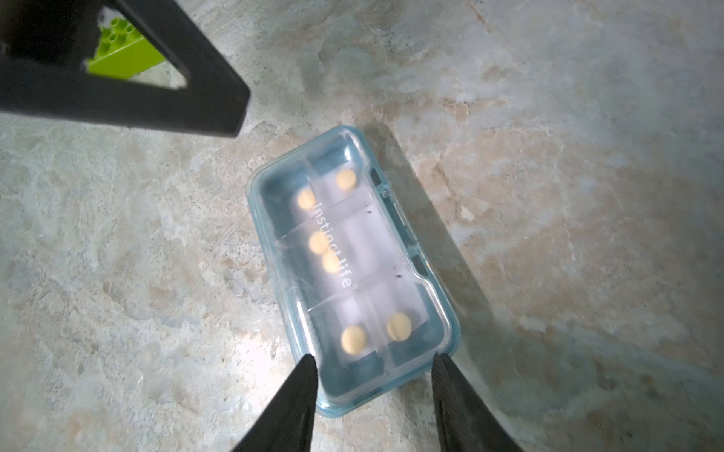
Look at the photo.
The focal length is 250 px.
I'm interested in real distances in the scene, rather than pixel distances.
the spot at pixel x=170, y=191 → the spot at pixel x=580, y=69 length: 0.26 m
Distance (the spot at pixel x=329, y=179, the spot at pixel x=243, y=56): 0.14 m
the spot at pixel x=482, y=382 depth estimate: 0.11 m
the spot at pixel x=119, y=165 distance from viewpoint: 0.19 m
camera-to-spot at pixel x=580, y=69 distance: 0.14 m
